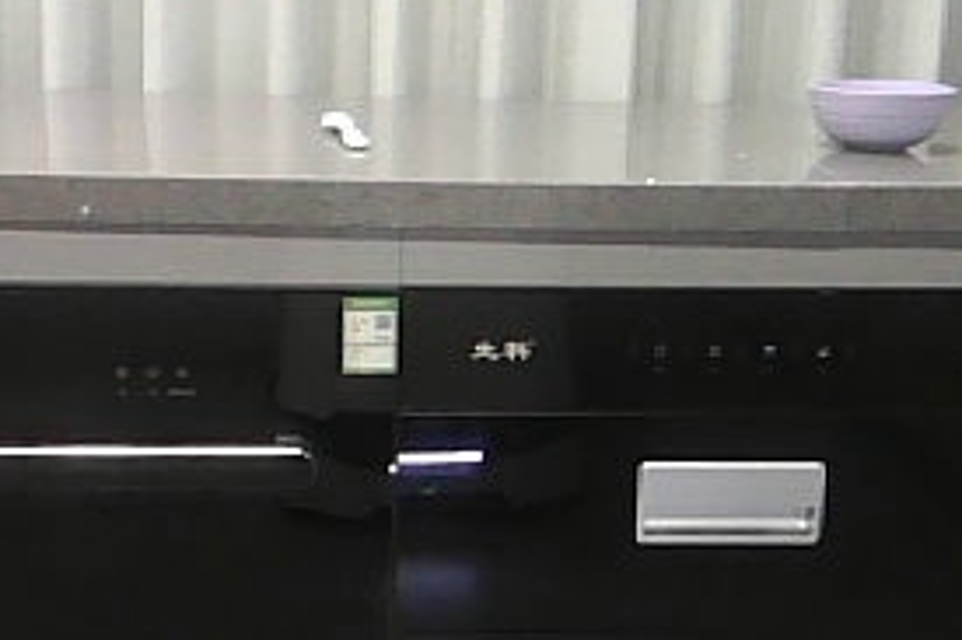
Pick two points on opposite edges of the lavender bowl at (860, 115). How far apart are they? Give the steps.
Real span: about 11.7 cm
Edge pixels: (812, 113), (945, 120)
Apparent span = sqrt((945 - 812)^2 + (120 - 113)^2) = 133 px
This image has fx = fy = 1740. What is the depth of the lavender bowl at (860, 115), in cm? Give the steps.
Distance = focal length * real span / apparent span = 1740 * 11.7 / 133 = 153.1 cm
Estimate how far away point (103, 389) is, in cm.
143.8
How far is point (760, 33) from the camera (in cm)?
203.1
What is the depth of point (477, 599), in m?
1.524
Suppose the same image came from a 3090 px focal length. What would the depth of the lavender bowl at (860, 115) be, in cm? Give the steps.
Distance = focal length * real span / apparent span = 3090 * 11.7 / 133 = 271.8 cm
